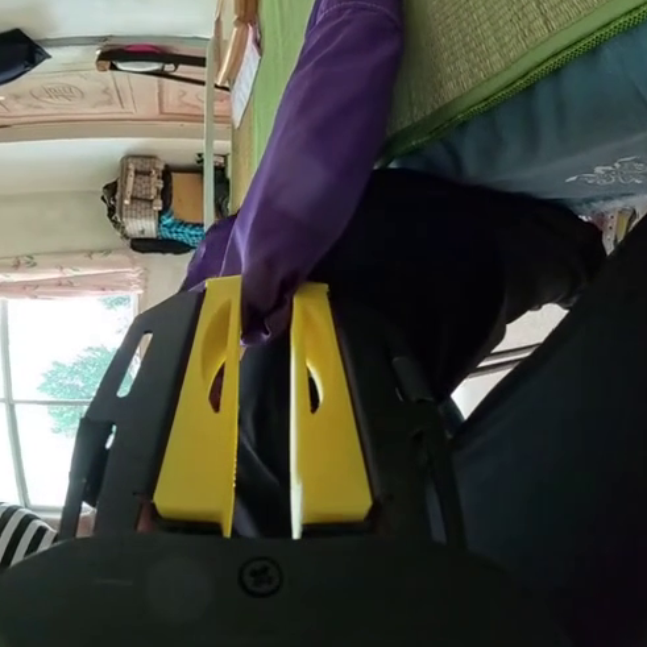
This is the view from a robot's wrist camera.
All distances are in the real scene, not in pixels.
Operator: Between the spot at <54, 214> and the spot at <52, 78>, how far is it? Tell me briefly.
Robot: Approximately 1.65m.
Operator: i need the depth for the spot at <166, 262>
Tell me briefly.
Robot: Approximately 2.89m.
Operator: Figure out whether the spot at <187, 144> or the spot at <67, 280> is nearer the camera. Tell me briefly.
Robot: The spot at <187, 144> is the nearer one.
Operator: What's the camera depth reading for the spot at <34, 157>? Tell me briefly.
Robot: About 1.89m.
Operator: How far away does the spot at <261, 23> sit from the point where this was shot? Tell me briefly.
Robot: Roughly 0.73m.
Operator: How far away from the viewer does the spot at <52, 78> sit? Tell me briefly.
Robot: Looks like 1.19m.
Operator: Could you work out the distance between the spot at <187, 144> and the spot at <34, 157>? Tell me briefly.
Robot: I get 1.15m.
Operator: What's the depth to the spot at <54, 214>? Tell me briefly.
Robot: Roughly 2.48m.
